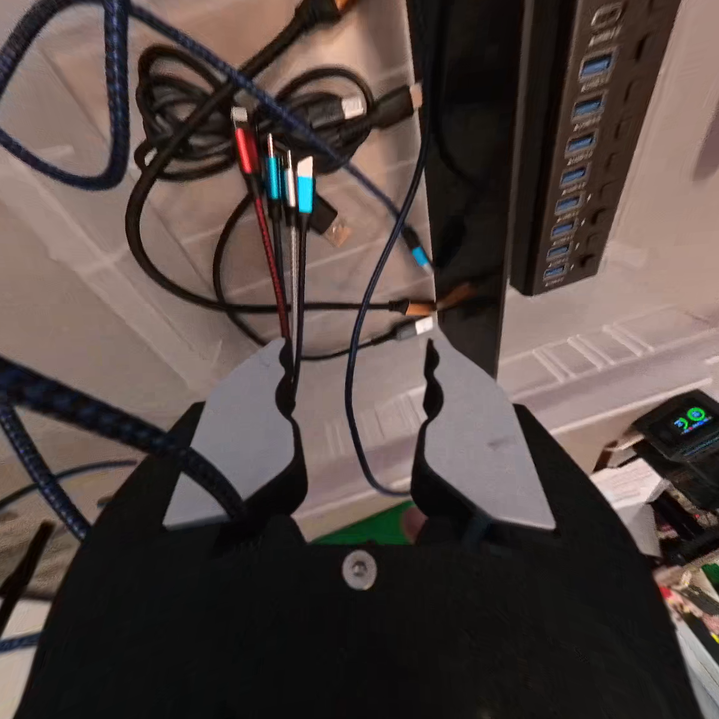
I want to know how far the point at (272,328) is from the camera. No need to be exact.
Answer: From where the picture was taken, the point at (272,328) is about 20 cm away.
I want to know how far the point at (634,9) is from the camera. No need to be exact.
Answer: From where the picture was taken, the point at (634,9) is about 11 cm away.
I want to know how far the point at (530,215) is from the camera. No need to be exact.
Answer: From where the picture was taken, the point at (530,215) is about 17 cm away.
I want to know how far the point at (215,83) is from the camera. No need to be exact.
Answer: From where the picture was taken, the point at (215,83) is about 11 cm away.
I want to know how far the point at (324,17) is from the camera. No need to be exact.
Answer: From where the picture was taken, the point at (324,17) is about 10 cm away.
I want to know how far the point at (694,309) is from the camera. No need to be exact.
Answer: From where the picture was taken, the point at (694,309) is about 24 cm away.
